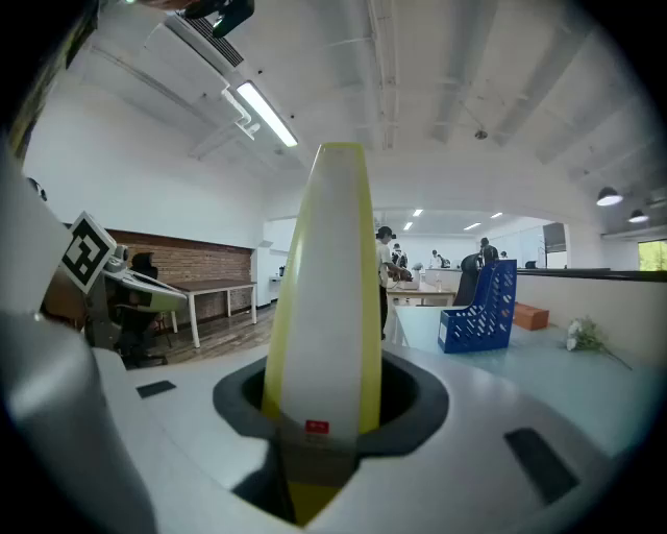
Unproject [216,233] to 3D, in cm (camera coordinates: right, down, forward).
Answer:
(-212.9, -53.8, 239.4)

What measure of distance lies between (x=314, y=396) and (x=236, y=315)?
348.3 centimetres

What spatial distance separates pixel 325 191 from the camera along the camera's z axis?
100 mm

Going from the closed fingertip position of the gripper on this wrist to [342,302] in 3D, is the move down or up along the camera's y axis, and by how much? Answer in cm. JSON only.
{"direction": "up", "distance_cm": 3.6}

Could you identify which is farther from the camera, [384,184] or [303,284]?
[384,184]

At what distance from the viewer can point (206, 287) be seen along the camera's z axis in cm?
181.5

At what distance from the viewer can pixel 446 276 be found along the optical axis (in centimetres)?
172.2

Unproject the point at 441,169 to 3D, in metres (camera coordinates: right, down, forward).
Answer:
(2.080, -1.844, 2.480)

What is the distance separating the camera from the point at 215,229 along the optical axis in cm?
236.9

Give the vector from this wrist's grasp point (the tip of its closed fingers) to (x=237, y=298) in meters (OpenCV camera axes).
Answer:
(-2.003, 0.674, 2.765)

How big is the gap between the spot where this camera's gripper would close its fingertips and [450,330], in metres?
0.51

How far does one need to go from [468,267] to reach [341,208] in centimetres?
150.0

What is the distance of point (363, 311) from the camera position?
6.5 centimetres

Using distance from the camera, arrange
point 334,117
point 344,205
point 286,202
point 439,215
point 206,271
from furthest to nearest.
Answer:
point 439,215, point 286,202, point 206,271, point 334,117, point 344,205

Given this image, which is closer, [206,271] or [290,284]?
[290,284]

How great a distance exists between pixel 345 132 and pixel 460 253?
5297 millimetres

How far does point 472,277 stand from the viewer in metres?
1.05

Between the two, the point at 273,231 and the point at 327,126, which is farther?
the point at 273,231

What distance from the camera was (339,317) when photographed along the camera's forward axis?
6.3 centimetres

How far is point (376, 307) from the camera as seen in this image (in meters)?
0.07

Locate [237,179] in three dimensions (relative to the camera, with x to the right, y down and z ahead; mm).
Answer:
(-2034, -1724, 2722)

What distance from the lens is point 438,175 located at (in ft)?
8.24

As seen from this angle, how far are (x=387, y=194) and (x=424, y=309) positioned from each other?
248.3cm

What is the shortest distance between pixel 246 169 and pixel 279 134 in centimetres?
169.4

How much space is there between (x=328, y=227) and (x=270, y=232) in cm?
390.1

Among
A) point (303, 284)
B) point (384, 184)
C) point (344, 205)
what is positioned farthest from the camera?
point (384, 184)

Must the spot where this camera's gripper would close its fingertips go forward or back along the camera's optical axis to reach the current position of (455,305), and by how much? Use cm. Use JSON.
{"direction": "forward", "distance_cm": 112.3}
